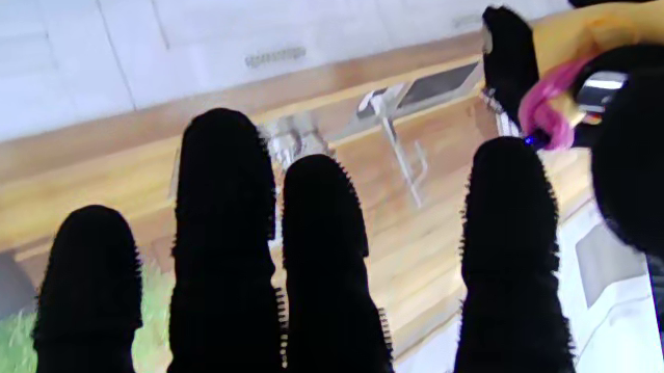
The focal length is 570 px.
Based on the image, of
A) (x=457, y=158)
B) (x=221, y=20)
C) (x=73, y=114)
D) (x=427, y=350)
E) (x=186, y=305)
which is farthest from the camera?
(x=457, y=158)

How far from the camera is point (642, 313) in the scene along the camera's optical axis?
3.536ft

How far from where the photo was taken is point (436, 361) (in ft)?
2.231

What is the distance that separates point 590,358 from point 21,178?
2.916 feet

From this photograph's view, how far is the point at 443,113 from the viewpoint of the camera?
0.768 meters

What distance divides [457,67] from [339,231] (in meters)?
0.727

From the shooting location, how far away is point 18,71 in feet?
1.478

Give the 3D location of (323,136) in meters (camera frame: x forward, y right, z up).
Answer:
(0.636, -0.009, 0.056)

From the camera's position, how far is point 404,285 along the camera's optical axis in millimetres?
671

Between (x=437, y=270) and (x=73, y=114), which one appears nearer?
(x=73, y=114)

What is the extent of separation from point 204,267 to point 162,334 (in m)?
0.416

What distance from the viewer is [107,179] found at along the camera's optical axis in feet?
1.599

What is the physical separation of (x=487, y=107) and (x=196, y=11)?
1.499 feet

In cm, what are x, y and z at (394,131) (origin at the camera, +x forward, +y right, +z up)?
(70.6, 7.8, 6.8)

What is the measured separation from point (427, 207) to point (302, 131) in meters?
0.201

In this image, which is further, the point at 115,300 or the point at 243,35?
the point at 243,35

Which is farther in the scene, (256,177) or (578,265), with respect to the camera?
(578,265)

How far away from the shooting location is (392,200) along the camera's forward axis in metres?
0.682

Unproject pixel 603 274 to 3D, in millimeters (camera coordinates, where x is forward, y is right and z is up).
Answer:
(1016, 489, -159)

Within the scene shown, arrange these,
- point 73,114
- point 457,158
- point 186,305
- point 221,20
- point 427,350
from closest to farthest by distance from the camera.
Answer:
point 186,305 → point 73,114 → point 221,20 → point 427,350 → point 457,158

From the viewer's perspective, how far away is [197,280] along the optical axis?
0.109 meters

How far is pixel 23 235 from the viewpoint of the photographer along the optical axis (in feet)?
1.455

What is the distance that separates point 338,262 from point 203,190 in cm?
3.1
